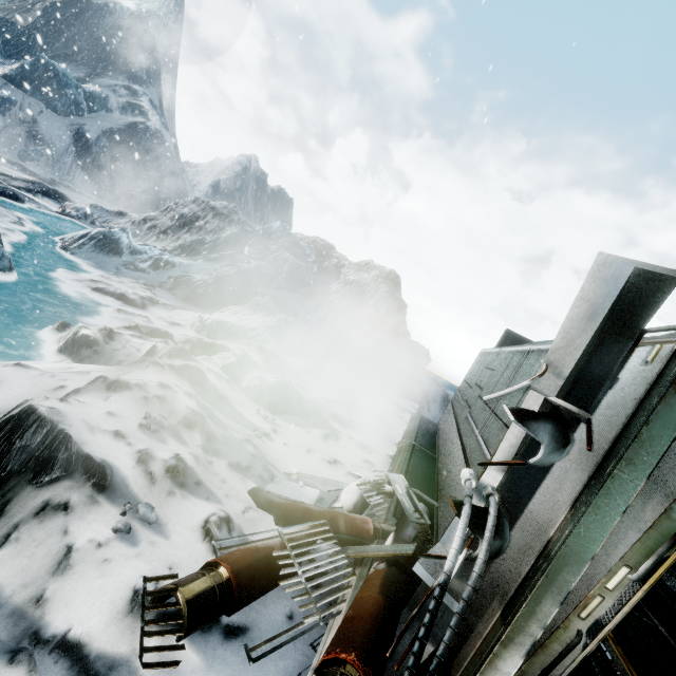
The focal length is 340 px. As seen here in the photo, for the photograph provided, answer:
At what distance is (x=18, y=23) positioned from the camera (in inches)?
1623

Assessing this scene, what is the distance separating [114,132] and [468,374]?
150 ft

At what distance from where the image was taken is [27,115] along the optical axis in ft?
103

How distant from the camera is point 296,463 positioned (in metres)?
4.72

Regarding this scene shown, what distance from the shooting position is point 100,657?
71.5 inches

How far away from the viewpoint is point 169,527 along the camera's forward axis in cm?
259

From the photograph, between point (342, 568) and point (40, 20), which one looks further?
point (40, 20)

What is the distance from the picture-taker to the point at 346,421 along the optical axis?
7016 millimetres

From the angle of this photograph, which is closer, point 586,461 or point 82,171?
point 586,461

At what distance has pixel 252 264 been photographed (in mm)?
15531

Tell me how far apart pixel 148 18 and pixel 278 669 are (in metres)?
75.8

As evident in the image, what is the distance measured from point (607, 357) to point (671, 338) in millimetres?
1162

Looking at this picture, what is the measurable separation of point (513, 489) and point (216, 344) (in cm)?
675

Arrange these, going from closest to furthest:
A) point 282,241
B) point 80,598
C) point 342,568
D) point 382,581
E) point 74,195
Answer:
1. point 80,598
2. point 382,581
3. point 342,568
4. point 282,241
5. point 74,195

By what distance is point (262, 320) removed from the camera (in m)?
13.3

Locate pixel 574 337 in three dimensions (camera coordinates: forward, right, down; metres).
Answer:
(1.68, 1.17, 0.00)

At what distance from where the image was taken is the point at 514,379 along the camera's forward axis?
4.55 m

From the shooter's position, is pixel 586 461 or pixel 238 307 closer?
pixel 586 461

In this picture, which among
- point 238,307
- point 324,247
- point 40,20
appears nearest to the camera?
point 238,307

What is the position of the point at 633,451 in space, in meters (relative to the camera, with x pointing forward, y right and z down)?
(1.86, 1.63, 0.63)

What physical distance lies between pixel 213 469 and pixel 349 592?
1655 millimetres

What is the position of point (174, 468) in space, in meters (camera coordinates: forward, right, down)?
(2.98, -1.44, 1.15)

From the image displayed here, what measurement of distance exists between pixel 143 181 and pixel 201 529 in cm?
4508
